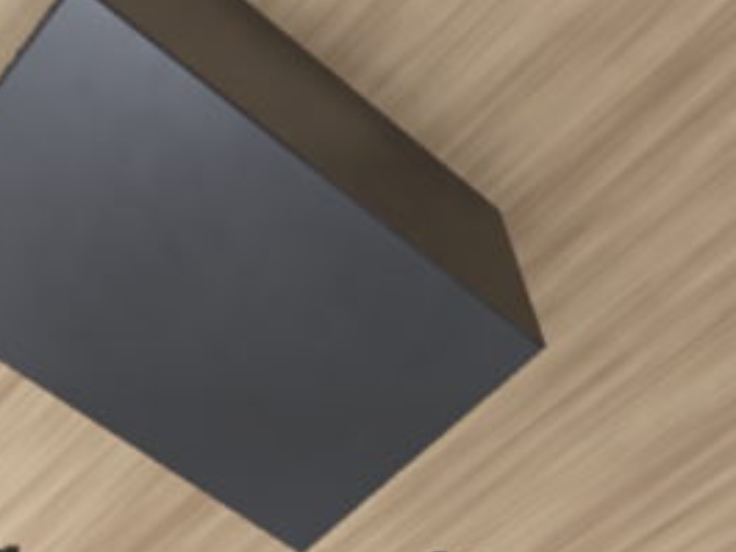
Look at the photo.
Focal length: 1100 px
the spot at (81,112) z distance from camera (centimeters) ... 17
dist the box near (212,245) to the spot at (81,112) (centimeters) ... 3
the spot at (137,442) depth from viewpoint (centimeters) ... 20
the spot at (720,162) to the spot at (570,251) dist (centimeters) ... 4
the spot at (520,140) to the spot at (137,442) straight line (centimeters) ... 10
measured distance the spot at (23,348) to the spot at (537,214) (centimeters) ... 11
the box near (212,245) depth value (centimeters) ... 18
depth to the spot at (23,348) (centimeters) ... 19
